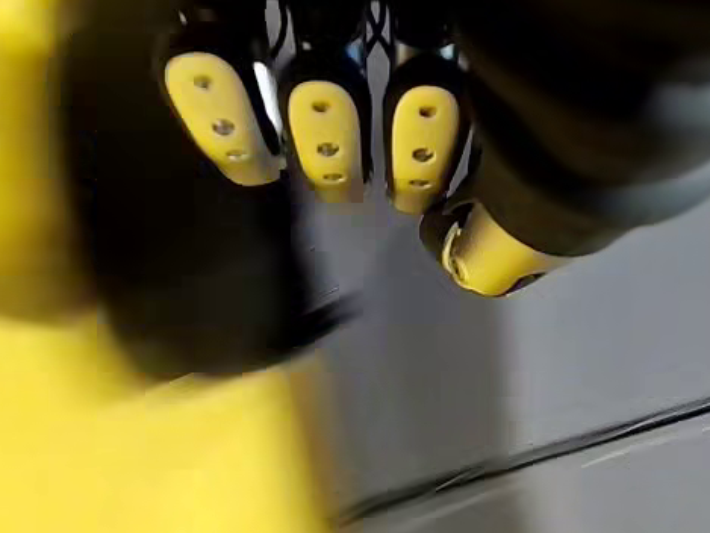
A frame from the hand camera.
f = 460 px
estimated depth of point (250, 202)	19.6 centimeters
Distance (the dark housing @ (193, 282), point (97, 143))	5.8 centimeters
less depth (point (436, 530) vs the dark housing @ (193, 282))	The dark housing @ (193, 282)
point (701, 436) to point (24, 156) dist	100.0 centimeters
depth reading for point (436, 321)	70.4 centimeters
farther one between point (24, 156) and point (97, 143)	Point (97, 143)
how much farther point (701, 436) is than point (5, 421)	65.2 centimeters
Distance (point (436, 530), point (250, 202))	72.6 centimeters
